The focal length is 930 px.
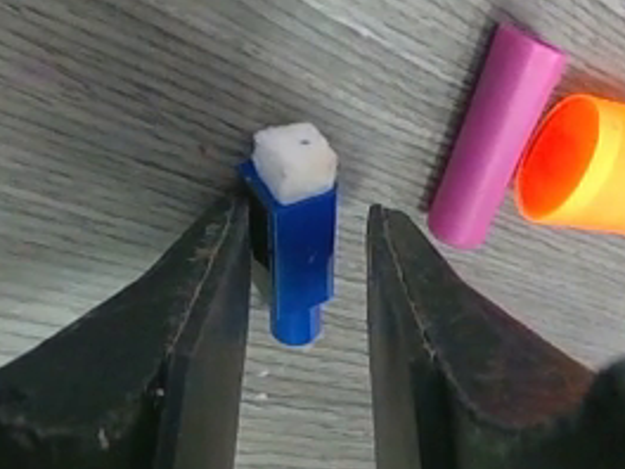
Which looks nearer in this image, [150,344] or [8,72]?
[150,344]

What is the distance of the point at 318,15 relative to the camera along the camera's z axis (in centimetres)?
13.4

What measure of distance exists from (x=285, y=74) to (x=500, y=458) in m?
0.094

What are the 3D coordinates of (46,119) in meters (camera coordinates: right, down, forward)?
(-0.036, -0.016, 0.124)

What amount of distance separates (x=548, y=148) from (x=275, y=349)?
0.208 ft

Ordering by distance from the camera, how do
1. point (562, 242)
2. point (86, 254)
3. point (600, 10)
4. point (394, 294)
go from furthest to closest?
1. point (562, 242)
2. point (600, 10)
3. point (86, 254)
4. point (394, 294)

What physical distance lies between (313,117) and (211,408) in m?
0.058

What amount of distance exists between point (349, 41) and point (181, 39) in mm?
28

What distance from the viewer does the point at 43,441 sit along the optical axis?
0.044 m

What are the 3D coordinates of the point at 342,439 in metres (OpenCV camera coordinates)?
(0.006, 0.044, 0.207)

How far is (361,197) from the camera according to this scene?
163mm

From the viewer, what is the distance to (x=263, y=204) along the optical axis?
0.141 meters

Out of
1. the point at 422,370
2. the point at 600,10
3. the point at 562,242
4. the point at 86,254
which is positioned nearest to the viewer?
the point at 422,370

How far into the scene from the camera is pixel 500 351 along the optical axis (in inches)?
3.47

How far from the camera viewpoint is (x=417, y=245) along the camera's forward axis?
12.1 centimetres

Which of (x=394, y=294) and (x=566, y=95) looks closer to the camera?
(x=394, y=294)

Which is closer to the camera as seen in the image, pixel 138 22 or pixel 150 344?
pixel 150 344

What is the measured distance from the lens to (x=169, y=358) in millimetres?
85

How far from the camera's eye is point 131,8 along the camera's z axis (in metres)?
0.120

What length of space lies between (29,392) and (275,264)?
7.4 cm

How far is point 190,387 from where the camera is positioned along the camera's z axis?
0.083 metres

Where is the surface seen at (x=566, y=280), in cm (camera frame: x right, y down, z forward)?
(5.7, 1.0, 21.2)
